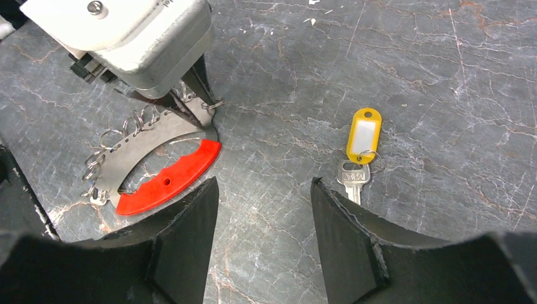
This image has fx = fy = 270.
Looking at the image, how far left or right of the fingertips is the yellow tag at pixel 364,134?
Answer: right by 7.7 centimeters
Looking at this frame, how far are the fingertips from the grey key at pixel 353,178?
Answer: approx. 9.0 centimeters
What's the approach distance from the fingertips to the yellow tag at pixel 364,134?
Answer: approx. 6.4 centimeters
